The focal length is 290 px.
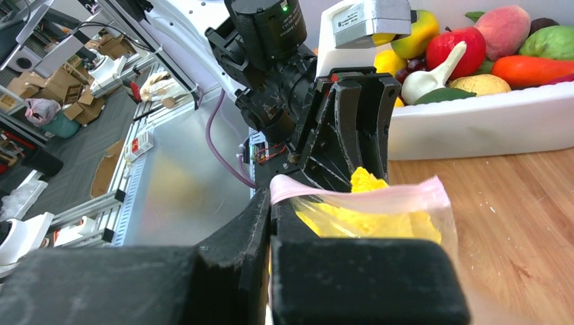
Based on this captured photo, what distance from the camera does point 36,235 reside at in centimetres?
75.2

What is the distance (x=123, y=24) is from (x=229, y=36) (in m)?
0.482

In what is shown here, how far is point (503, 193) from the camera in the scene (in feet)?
1.202

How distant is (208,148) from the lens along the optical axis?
70.5cm

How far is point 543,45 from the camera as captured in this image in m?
0.377

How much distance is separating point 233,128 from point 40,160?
3.576 m

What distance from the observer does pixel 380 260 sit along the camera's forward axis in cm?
3.3

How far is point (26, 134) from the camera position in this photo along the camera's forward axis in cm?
359.0

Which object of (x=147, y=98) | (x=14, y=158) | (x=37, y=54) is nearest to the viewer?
(x=37, y=54)

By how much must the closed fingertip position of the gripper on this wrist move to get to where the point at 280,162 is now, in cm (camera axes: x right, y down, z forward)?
(-0.1, -1.4, 41.3)

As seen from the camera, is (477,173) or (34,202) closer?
(477,173)

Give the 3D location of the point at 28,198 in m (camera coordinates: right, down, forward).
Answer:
(-2.751, 0.407, 3.093)

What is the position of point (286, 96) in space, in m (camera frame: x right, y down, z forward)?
(0.003, -0.064, 0.289)

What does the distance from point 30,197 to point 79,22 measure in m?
3.407

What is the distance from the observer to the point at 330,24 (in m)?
0.219

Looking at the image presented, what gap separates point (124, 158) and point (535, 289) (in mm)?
907

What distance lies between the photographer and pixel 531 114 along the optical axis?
288mm

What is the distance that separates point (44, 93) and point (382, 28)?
4.297 m

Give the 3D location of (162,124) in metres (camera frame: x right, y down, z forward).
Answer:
(-0.368, -0.109, 0.877)

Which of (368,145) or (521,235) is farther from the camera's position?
(521,235)

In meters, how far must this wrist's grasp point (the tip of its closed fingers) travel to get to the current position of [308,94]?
0.125

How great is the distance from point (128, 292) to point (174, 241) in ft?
1.999

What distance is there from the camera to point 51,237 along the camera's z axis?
2.621ft

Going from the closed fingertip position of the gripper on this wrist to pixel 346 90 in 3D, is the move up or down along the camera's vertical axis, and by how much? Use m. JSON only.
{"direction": "up", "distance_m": 0.071}

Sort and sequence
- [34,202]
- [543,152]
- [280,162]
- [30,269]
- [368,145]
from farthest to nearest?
1. [34,202]
2. [280,162]
3. [543,152]
4. [368,145]
5. [30,269]

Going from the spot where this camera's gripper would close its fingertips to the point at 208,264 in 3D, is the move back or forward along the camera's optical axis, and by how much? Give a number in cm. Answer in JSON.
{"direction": "back", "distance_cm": 10.8}

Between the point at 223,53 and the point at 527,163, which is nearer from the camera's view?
the point at 223,53
